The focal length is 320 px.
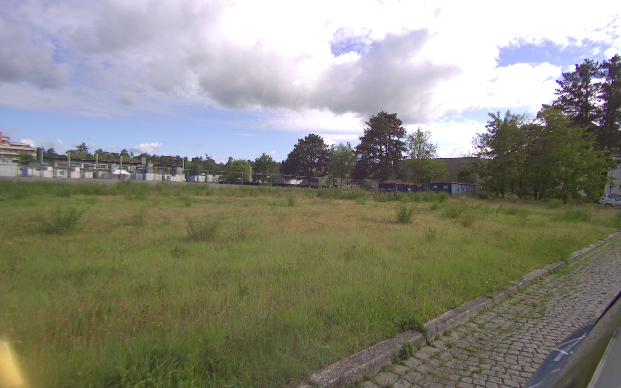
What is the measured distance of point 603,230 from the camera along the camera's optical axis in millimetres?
11237

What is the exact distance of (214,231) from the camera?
8.32 metres

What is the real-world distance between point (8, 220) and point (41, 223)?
791mm

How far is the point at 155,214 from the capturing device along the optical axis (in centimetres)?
1136

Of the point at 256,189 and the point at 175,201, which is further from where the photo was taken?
the point at 256,189

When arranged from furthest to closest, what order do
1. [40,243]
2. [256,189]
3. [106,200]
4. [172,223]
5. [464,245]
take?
[256,189] > [106,200] > [172,223] > [464,245] > [40,243]

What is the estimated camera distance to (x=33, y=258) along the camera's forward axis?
516 cm

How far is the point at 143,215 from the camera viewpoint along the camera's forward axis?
11.1 meters

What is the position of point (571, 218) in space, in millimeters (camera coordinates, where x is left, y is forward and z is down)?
(-11894, 14411, 1194)

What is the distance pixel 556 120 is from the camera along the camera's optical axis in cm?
3184

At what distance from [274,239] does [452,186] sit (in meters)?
31.4

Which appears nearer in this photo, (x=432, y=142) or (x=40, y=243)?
(x=40, y=243)

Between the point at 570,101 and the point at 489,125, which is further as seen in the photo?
the point at 570,101

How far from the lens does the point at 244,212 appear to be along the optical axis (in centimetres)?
1365

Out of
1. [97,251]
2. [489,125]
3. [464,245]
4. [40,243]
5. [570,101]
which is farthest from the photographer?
[570,101]

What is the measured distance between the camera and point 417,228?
1099 cm

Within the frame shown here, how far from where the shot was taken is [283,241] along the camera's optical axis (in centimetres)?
749

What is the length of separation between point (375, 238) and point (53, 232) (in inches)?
297

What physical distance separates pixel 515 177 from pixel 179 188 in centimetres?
3308

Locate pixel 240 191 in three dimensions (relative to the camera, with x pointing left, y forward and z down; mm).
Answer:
(4964, 24275, 111)

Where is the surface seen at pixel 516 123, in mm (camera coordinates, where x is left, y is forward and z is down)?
(-22955, 35147, -7012)

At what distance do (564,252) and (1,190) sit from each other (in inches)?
896

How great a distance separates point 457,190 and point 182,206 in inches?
1194
